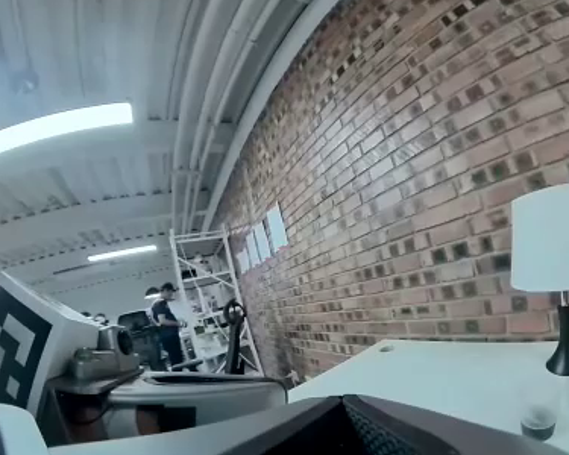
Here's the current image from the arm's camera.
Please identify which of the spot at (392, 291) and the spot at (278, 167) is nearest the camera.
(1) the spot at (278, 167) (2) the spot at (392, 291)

2

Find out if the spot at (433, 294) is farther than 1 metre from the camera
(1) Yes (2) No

2

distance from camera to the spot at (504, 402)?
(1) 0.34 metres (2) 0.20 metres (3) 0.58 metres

2

